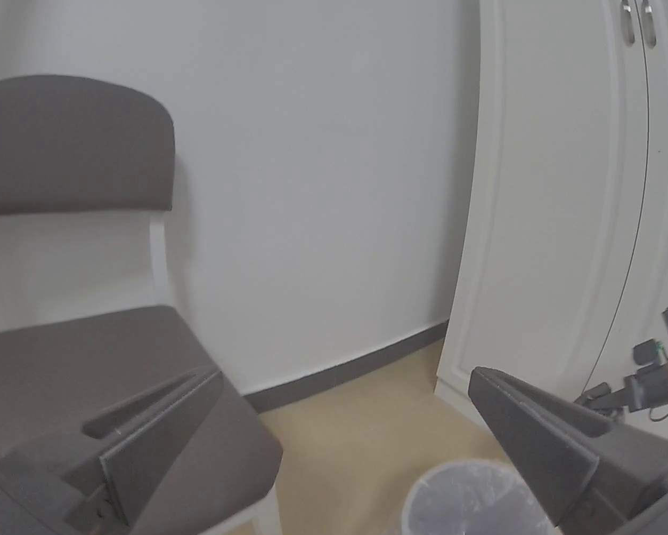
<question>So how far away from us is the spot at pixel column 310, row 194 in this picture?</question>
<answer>Around 64.4 centimeters.</answer>
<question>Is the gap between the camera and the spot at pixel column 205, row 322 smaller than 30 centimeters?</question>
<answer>No.</answer>
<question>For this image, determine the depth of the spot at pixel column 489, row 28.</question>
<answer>Around 48.2 centimeters.</answer>
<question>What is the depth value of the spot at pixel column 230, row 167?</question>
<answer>Around 52.8 centimeters.</answer>
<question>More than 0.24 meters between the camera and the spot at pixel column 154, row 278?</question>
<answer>Yes.</answer>
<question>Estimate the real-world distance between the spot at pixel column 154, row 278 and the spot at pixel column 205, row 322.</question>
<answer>Around 19.6 centimeters.</answer>
